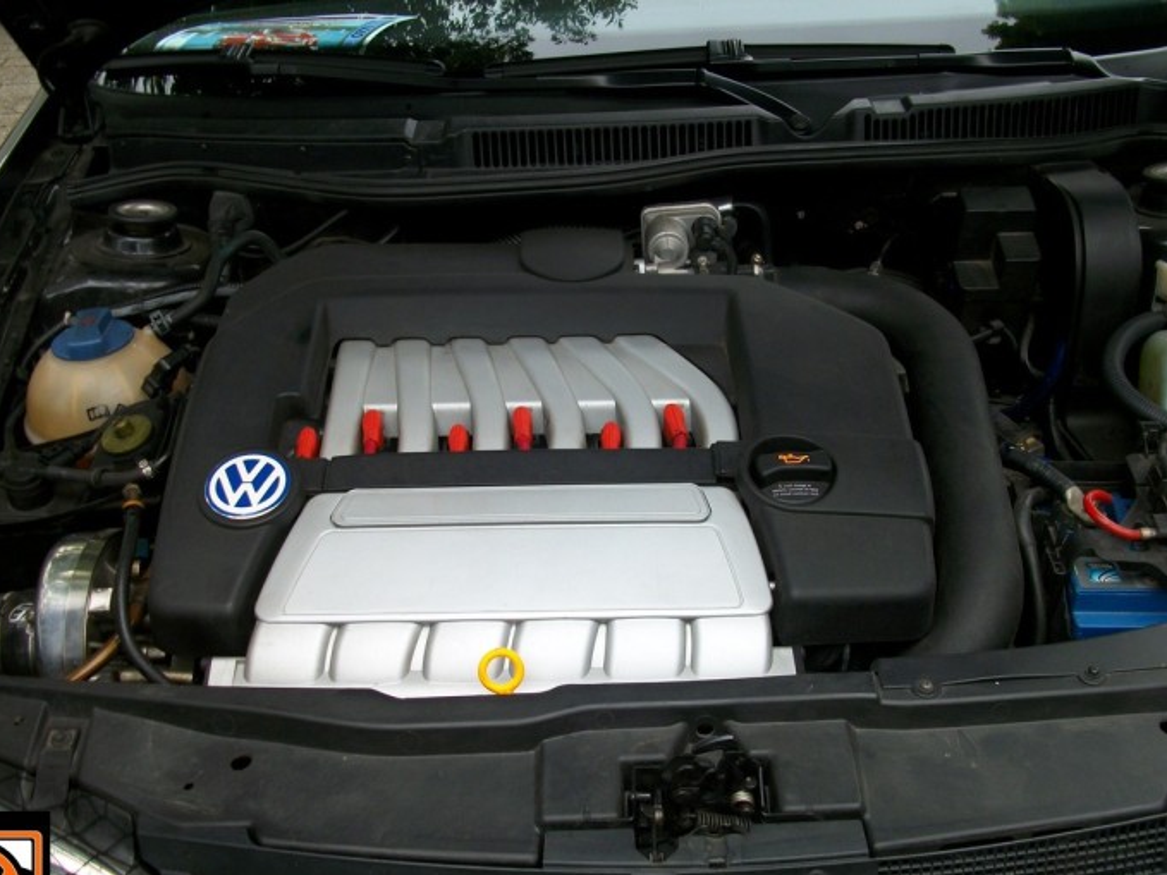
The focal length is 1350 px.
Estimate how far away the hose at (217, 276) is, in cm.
129.0
